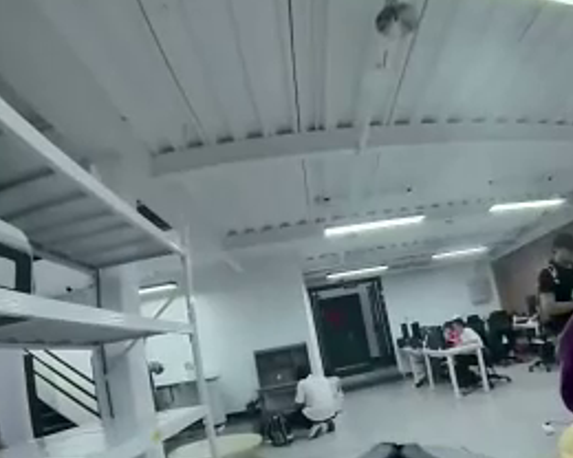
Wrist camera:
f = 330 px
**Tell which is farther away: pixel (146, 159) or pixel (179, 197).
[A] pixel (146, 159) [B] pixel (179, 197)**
[B]

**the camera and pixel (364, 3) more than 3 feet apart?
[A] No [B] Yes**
[B]

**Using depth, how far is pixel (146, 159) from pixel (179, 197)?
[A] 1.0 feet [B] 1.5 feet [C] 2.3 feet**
[C]

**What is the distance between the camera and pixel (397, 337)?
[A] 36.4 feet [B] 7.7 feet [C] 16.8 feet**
[C]

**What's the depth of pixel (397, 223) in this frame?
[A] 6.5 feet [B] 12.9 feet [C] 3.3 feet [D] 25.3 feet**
[B]

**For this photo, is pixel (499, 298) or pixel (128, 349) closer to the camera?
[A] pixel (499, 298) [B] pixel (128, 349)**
[B]

